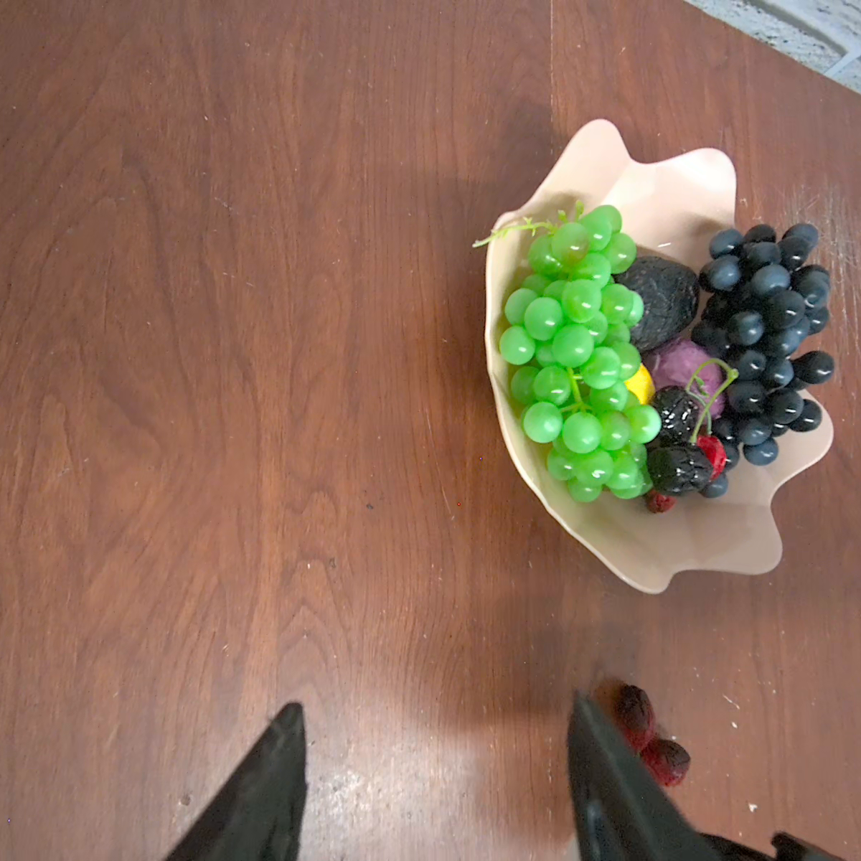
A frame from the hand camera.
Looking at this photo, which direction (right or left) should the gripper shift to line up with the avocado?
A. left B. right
B.
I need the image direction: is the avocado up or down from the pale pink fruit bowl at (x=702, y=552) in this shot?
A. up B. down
A.
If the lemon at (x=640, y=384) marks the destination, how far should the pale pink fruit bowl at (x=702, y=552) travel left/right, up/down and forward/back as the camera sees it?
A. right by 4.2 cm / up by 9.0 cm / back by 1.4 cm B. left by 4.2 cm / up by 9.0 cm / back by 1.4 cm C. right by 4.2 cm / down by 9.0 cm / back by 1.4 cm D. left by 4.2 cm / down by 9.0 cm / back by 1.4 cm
B.
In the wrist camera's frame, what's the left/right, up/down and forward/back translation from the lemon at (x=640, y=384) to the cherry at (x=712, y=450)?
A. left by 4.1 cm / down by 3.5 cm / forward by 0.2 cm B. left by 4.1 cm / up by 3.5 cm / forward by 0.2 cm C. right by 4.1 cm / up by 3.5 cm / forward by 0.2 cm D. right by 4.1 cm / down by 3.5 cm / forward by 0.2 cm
D.
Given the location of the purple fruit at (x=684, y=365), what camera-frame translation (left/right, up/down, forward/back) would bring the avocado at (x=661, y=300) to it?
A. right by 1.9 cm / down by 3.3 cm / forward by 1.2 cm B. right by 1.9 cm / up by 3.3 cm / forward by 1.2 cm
A.
